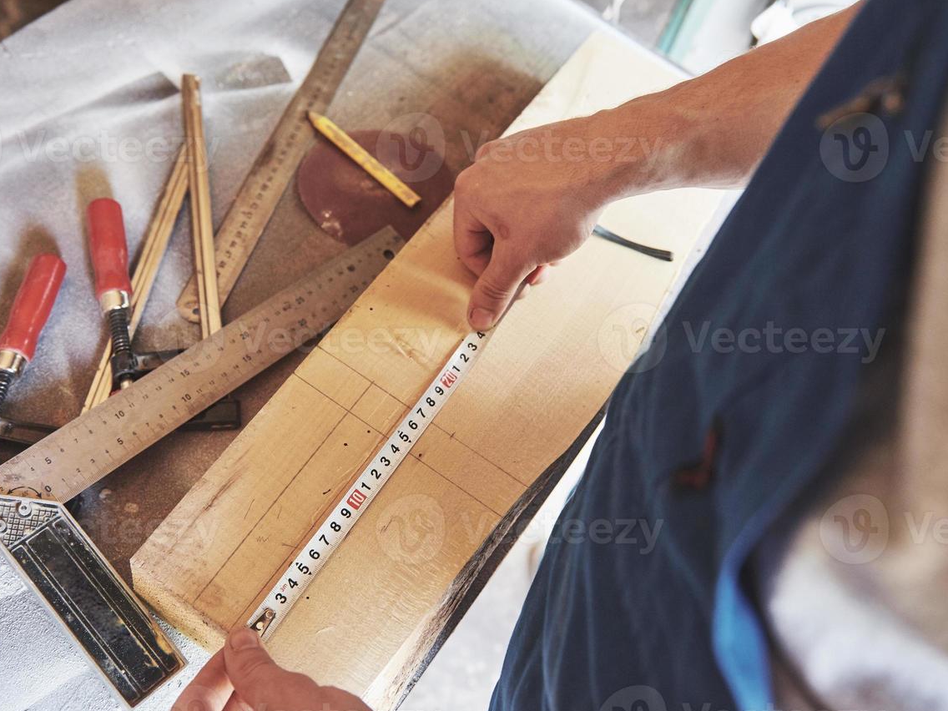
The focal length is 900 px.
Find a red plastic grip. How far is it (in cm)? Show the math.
Pixel: (32, 305)
Edge pixels: (13, 350), (52, 254)
Size in pixels = sqrt((52 - 13)**2 + (350 - 254)**2) = 104 px
Actual size ~ 6.9 cm
Distance from the camera = focal length * actual size / size in pixels = 900 * 6.9 / 104 = 59.7 cm
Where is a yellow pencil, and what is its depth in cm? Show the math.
Pixel: (364, 159)
Edge pixels: (309, 112), (418, 203)
Size in pixels = sqrt((418 - 309)**2 + (203 - 112)**2) = 142 px
Actual size ~ 11.0 cm
Distance from the camera = focal length * actual size / size in pixels = 900 * 11.0 / 142 = 69.7 cm
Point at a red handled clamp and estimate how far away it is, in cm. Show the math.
Pixel: (122, 313)
Edge pixels: (88, 209), (196, 428)
Size in pixels = sqrt((196 - 88)**2 + (428 - 209)**2) = 244 px
Actual size ~ 16.5 cm
Distance from the camera = focal length * actual size / size in pixels = 900 * 16.5 / 244 = 60.9 cm
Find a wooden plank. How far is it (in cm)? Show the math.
Pixel: (451, 460)
Edge pixels: (210, 646), (676, 78)
Size in pixels = sqrt((676 - 210)**2 + (646 - 78)**2) = 735 px
Actual size ~ 45.4 cm
Distance from the camera = focal length * actual size / size in pixels = 900 * 45.4 / 735 = 55.6 cm
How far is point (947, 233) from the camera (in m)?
0.296
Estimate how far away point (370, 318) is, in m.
0.584
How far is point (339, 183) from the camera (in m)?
0.698
